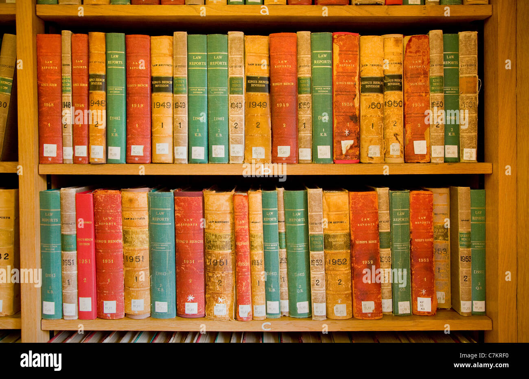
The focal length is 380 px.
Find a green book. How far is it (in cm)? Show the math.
Location: (322, 97)
Endpoints: (321, 33), (322, 162)
Apparent size = √((322 − 321)² + (162 − 33)²) = 129 px
Actual size ≈ 24.9 cm
Depth = focal length × actual size / apparent size = 380 × 24.9 / 129 = 73.3 cm
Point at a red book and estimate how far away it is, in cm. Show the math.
Location: (283, 96)
Endpoints: (282, 33), (285, 162)
Apparent size = √((285 − 282)² + (162 − 33)²) = 129 px
Actual size ≈ 24.9 cm
Depth = focal length × actual size / apparent size = 380 × 24.9 / 129 = 73.3 cm
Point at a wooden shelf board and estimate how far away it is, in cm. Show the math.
Location: (261, 171)
Endpoints: (38, 171), (489, 167)
Apparent size = √((489 − 38)² + (171 − 167)²) = 451 px
Actual size ≈ 86.6 cm
Depth = focal length × actual size / apparent size = 380 × 86.6 / 451 = 73.0 cm
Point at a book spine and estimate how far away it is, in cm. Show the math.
Location: (436, 97)
Endpoints: (435, 30), (437, 162)
Apparent size = √((437 − 435)² + (162 − 30)²) = 132 px
Actual size ≈ 25.5 cm
Depth = focal length × actual size / apparent size = 380 × 25.5 / 132 = 73.4 cm
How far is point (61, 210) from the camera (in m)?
0.736
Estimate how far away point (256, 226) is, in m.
0.735
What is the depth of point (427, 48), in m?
0.734
